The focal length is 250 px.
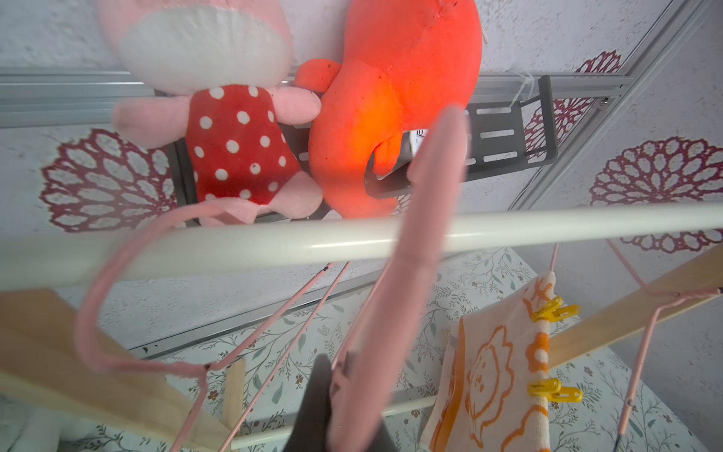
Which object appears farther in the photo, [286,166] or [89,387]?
[286,166]

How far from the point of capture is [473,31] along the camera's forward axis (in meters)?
0.19

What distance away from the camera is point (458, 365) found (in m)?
0.47

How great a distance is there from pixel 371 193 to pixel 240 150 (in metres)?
0.11

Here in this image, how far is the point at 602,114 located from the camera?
1.721 feet

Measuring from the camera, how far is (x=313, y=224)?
0.08m

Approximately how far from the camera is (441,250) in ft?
0.26

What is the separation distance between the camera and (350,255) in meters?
0.08

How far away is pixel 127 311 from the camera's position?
399 millimetres

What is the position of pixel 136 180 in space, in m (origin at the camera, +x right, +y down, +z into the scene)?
(-0.226, -0.044, 0.276)

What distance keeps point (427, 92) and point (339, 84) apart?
69 mm

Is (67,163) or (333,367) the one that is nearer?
(333,367)

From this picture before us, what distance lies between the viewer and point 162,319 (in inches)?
17.46

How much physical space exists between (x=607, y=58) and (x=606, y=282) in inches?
17.94

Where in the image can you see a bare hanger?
(430, 196)

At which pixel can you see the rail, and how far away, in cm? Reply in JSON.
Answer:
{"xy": [548, 223], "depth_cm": 9.5}

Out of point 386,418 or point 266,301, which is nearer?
point 386,418

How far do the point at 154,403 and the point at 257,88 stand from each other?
21.0 cm

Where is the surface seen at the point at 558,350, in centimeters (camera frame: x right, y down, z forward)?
(26.5, 14.7, 31.1)
